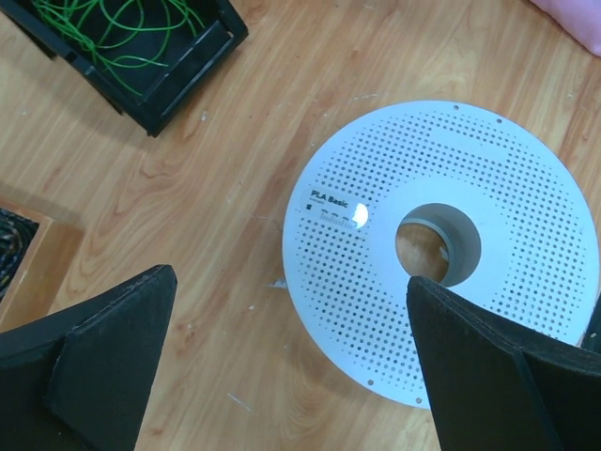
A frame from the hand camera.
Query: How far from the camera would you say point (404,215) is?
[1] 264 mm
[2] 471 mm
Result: 1
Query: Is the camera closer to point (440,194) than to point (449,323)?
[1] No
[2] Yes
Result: 1
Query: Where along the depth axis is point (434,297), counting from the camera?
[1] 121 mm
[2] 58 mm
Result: 1
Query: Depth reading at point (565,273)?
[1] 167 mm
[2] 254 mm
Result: 2
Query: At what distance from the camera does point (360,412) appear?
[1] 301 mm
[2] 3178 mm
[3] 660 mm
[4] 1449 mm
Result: 1
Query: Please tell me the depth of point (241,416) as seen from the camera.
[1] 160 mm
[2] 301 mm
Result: 2
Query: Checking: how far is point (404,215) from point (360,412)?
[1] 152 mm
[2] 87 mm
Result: 1
